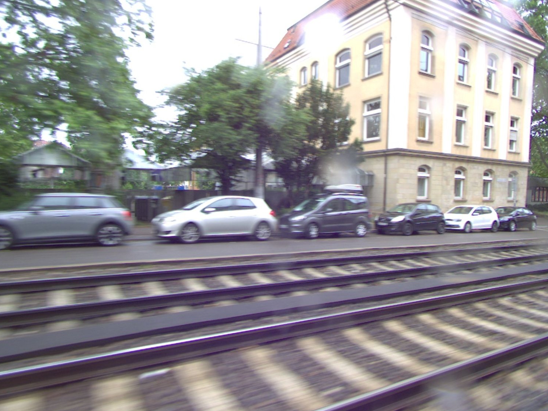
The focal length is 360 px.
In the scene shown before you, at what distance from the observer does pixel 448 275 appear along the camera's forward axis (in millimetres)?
6717

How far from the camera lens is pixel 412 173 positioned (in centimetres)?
2346

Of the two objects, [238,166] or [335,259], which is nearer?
[335,259]

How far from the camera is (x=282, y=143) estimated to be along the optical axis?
15.6m

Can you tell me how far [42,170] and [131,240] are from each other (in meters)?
11.6

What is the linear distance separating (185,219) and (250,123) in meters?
5.12

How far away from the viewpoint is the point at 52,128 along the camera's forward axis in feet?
38.3

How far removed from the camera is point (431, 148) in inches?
964

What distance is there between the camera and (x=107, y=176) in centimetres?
1558

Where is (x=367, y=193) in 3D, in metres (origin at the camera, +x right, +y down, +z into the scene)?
(6.35, -0.78, 24.67)

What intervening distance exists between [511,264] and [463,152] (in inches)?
829

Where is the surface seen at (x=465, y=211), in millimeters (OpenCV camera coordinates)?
(10142, 326, 19127)

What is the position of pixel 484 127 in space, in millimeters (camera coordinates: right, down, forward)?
(18814, -6704, 32260)

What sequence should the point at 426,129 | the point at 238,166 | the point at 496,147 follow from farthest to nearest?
1. the point at 496,147
2. the point at 426,129
3. the point at 238,166

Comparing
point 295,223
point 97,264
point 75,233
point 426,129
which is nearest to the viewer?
point 97,264

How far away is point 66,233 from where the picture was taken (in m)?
9.71

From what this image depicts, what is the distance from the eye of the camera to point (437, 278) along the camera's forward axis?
6579 millimetres

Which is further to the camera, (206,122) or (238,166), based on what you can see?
(238,166)

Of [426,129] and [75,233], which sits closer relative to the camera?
[75,233]

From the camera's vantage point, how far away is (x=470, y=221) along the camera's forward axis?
63.2 ft

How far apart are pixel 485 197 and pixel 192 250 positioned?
26437 mm

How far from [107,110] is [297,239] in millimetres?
8403

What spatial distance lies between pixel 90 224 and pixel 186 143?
667 cm
